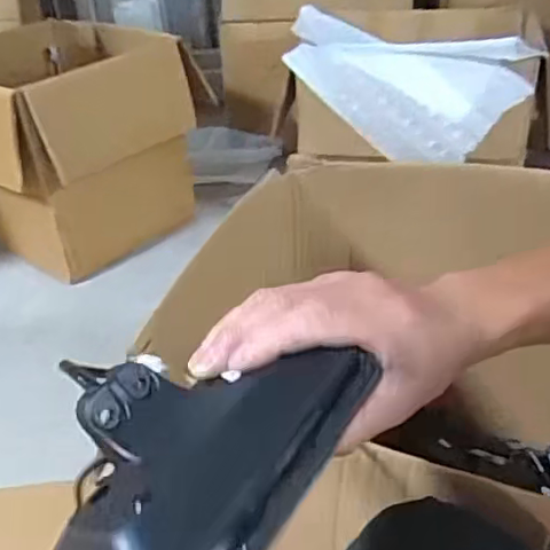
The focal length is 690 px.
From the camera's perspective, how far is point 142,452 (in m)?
0.306

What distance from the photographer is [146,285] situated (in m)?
1.728

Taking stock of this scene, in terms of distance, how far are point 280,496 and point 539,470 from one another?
2.803 feet

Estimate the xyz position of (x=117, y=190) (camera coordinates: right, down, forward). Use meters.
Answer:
(-0.390, -0.205, 1.727)

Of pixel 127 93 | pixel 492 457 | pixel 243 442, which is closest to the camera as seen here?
pixel 243 442

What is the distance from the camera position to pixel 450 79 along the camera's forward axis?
153.0 cm

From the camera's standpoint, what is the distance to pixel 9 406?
4.704 feet

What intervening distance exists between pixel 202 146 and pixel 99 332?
33.76 inches

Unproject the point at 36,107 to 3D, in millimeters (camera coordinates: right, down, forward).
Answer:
(-507, -352, 1490)

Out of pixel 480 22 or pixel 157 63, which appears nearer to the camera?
pixel 157 63

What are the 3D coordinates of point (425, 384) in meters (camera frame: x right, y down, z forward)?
(0.081, 0.060, 0.374)

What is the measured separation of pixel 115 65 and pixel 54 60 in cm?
50.3

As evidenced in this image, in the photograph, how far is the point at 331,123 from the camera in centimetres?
165.3

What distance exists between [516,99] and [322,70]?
0.427m

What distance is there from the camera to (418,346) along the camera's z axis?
0.356m

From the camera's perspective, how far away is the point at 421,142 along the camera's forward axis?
60.91 inches

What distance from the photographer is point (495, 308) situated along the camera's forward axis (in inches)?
16.07

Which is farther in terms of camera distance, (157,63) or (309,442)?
(157,63)

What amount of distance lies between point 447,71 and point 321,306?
132.9 cm

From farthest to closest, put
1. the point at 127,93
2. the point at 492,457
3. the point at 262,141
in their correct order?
the point at 262,141, the point at 127,93, the point at 492,457

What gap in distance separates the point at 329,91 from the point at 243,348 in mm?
1362

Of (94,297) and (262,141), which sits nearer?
(94,297)

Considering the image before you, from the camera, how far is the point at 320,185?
931 millimetres
